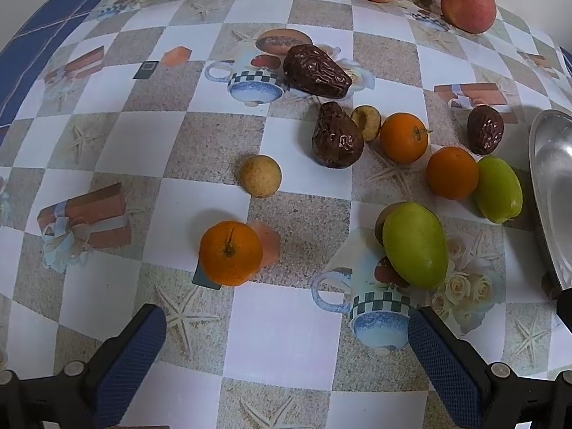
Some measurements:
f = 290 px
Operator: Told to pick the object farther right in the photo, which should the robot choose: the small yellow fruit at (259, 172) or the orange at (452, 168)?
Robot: the orange
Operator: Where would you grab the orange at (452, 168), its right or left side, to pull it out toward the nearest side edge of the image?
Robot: right
